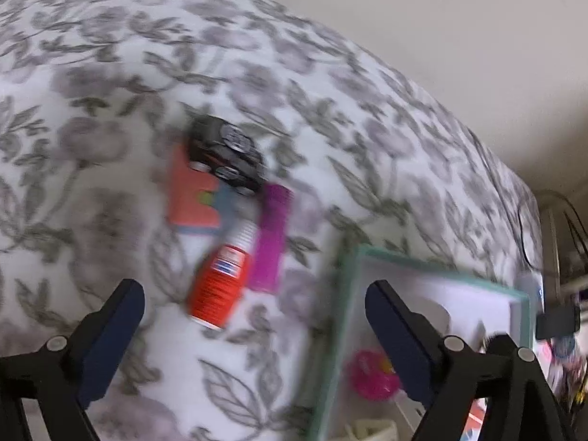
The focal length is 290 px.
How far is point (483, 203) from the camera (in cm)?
30.6
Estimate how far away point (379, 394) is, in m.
0.149
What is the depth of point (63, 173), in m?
0.189
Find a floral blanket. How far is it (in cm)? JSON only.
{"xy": [29, 116], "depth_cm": 19.8}
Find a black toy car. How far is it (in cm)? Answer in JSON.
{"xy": [220, 149], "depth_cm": 17.8}
